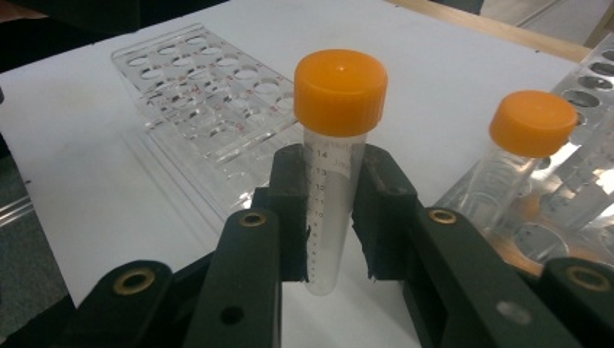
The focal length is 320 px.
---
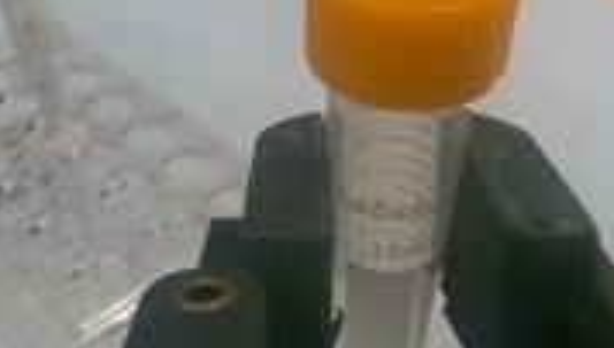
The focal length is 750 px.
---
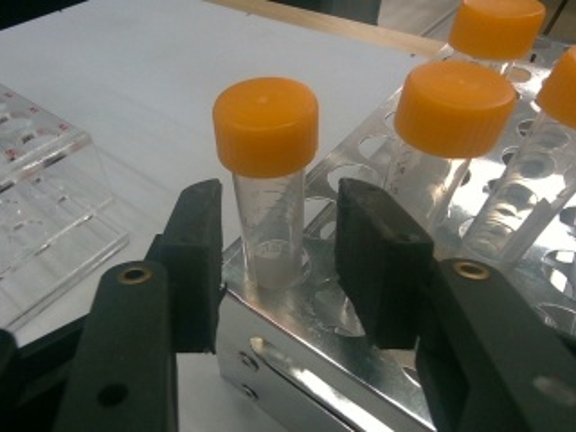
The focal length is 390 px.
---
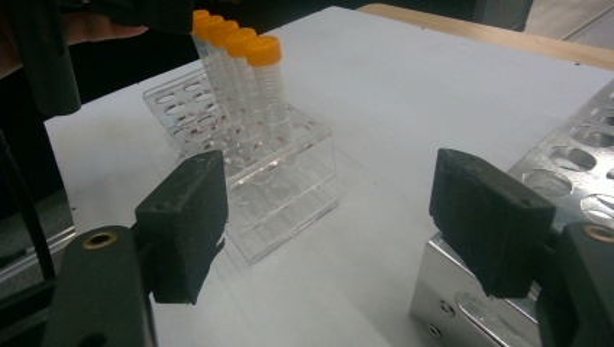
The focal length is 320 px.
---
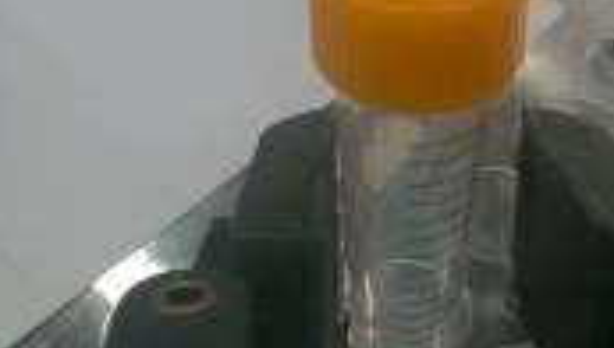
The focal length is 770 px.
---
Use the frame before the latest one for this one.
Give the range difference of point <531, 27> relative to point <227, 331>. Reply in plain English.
The range offset of point <531, 27> beyond point <227, 331> is 1793 mm.
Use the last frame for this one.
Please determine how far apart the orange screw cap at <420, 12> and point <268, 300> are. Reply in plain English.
Measured point to point, the orange screw cap at <420, 12> and point <268, 300> are 30 mm apart.
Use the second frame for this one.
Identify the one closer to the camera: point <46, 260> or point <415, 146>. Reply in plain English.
Comparing how far point <46, 260> and point <415, 146> are from the camera, the nearer is point <415, 146>.
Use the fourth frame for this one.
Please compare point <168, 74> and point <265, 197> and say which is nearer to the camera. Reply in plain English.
Comparing how far point <168, 74> and point <265, 197> are from the camera, the nearer is point <265, 197>.
